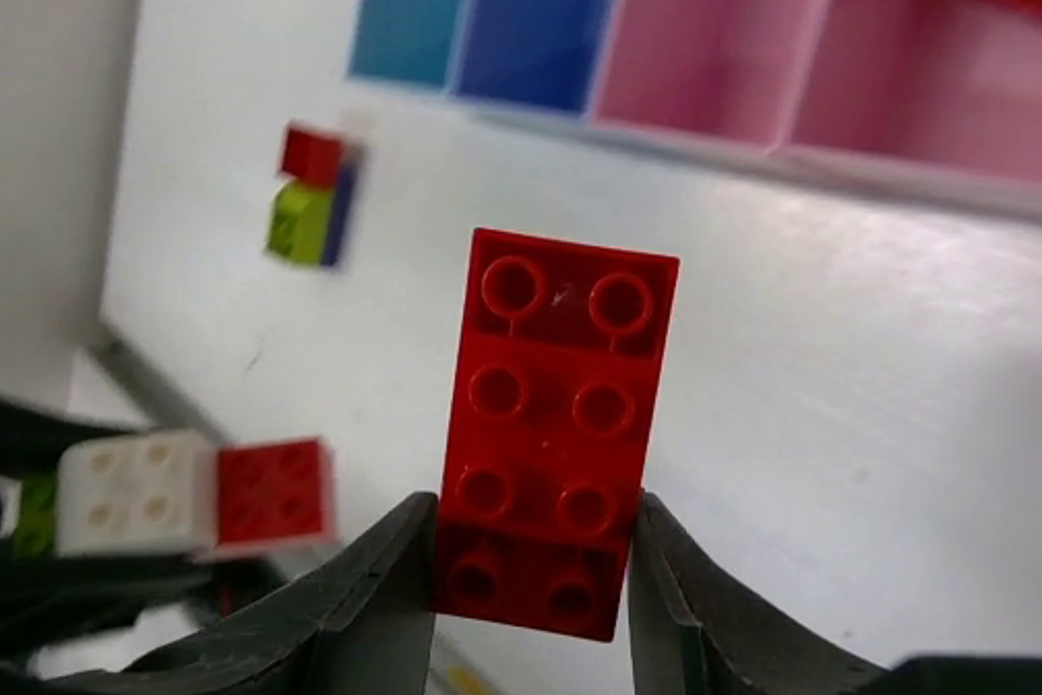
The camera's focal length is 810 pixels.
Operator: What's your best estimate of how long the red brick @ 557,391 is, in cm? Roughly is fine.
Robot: 6 cm
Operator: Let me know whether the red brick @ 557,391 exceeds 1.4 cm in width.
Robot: yep
